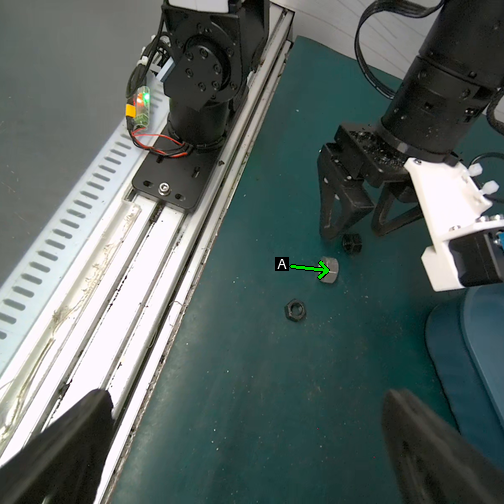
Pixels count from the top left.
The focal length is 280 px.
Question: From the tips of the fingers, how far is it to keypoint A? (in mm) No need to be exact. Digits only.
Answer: 229

